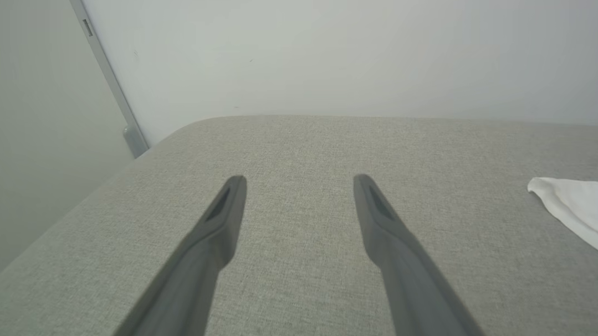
<question>Guess how far the pale wall at [344, 40] is from the lens.</question>
<answer>52.5 cm</answer>
<question>Guess how far the grey metal strip at [107, 72] is from the lens.</question>
<answer>70.6 cm</answer>
<question>Guess how far the point at [211, 222] is from the lens.</question>
<answer>8.2 cm</answer>
